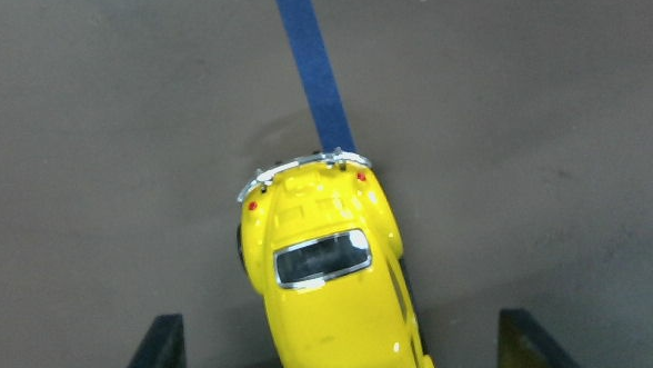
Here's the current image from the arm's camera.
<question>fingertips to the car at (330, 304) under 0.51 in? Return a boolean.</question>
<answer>False</answer>
